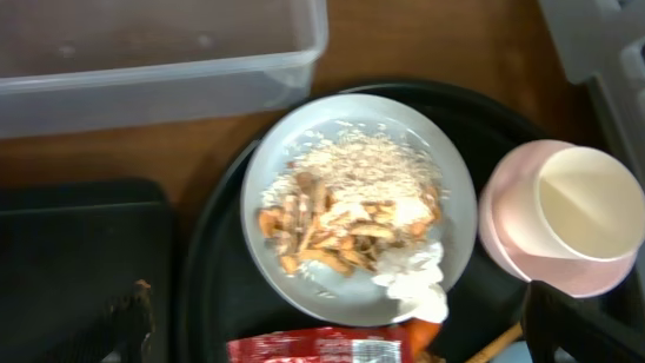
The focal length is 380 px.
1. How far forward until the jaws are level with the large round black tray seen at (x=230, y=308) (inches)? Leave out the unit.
5.6
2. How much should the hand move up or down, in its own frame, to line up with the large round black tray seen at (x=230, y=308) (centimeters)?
15.0 down
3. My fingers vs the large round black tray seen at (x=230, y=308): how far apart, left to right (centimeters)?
8.2 to the left
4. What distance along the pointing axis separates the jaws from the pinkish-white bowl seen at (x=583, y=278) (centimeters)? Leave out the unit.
15.3
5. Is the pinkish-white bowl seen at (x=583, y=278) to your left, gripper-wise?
nope
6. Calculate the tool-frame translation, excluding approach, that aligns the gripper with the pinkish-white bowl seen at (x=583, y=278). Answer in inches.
7.4 to the right / 5.2 down
